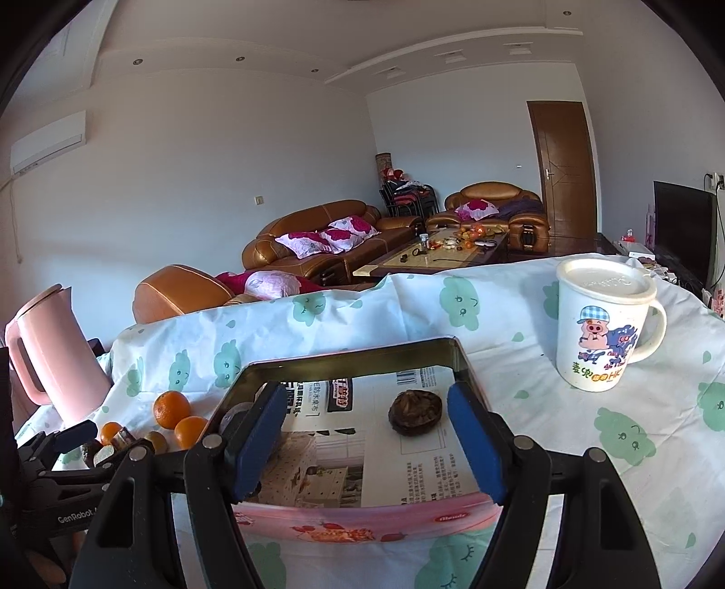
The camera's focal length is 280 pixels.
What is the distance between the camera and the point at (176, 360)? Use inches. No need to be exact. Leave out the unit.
13
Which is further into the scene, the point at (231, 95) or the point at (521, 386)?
point at (231, 95)
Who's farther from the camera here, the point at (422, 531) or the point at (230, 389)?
point at (230, 389)
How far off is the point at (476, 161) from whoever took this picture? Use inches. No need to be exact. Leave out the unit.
138
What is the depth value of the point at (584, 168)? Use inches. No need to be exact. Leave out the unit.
106
